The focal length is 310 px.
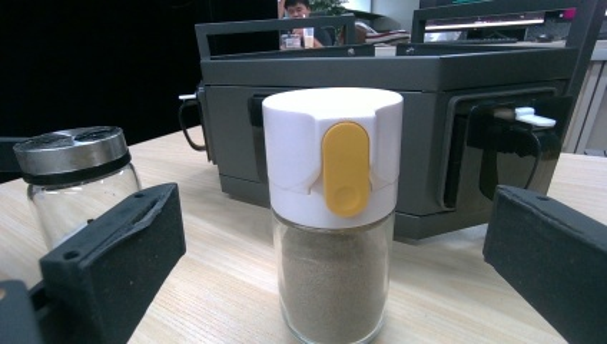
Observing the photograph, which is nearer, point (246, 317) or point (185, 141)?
point (246, 317)

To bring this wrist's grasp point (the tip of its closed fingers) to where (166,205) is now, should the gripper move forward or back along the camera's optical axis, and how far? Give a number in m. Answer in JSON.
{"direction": "back", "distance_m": 0.034}

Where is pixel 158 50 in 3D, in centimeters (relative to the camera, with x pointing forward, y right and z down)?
(137.6, -64.5, -53.9)

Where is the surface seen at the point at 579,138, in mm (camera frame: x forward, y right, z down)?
(1342, 1196, -147)

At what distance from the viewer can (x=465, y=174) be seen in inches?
7.89

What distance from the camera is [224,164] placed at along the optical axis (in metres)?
0.306

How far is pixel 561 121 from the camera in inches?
7.50

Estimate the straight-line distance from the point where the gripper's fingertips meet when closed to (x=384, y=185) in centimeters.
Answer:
2.4

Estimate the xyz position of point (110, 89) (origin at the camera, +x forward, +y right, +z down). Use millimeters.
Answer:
(1228, -764, -328)

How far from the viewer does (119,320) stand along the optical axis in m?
0.061

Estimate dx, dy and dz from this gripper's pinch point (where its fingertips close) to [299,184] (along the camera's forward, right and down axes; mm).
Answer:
(4, -10, -2)

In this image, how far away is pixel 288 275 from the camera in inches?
5.80

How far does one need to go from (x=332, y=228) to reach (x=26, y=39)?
4.290ft

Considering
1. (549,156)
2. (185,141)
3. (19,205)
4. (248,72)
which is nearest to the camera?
(549,156)

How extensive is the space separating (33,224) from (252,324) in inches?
10.14

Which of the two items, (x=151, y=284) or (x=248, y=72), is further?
(x=248, y=72)

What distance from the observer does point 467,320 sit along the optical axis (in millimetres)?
173

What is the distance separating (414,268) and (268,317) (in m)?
0.104

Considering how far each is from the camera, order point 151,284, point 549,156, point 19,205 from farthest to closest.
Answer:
point 19,205, point 549,156, point 151,284

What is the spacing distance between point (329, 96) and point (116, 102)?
54.59 inches

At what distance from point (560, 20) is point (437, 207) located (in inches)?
79.22

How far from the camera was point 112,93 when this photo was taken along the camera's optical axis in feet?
4.050

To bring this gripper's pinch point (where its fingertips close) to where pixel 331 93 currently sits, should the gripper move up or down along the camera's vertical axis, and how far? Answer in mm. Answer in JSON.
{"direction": "up", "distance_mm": 40}

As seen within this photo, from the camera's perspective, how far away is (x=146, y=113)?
137.5 centimetres

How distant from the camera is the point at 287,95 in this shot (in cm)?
13.5

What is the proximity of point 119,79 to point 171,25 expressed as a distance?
1.202ft

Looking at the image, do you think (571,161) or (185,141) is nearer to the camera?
(571,161)
